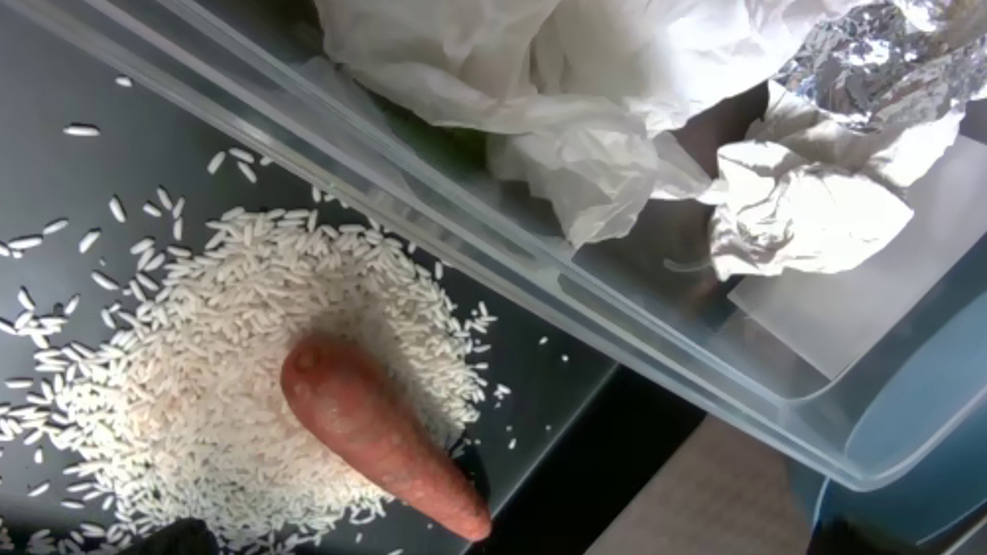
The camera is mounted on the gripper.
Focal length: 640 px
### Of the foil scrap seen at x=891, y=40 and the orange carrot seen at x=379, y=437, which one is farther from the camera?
orange carrot

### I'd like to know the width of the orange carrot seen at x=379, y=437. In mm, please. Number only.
24

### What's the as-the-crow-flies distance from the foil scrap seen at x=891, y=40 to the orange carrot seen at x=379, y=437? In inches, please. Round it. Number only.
7

